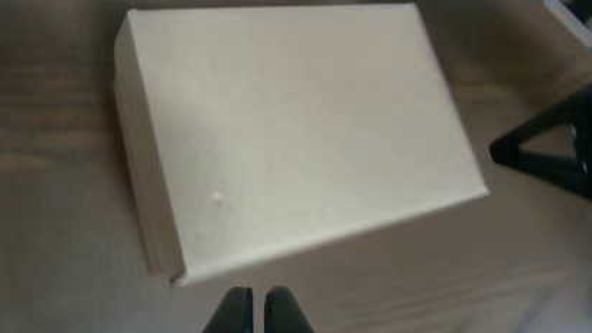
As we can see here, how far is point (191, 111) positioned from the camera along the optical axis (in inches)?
8.87

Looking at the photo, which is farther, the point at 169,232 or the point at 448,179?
the point at 448,179

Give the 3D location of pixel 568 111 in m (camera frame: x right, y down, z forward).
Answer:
(0.148, -0.030, 0.267)

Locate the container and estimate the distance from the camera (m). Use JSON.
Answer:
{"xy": [295, 131], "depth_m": 0.249}

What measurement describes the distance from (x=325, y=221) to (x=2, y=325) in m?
0.19

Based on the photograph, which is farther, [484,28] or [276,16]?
[484,28]

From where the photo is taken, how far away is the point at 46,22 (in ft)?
1.00

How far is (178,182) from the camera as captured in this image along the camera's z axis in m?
0.21

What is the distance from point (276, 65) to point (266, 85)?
0.049 ft

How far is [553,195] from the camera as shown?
48.7cm

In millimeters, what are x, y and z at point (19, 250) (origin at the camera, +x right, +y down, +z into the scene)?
(-165, 50, 267)

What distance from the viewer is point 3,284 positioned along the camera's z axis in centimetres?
25.9

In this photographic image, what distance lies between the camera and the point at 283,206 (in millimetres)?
235

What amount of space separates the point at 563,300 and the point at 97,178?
0.42 m

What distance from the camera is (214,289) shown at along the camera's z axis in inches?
12.35

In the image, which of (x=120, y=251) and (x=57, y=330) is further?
(x=120, y=251)

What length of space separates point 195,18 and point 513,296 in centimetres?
36.0

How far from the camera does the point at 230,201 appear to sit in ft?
0.73
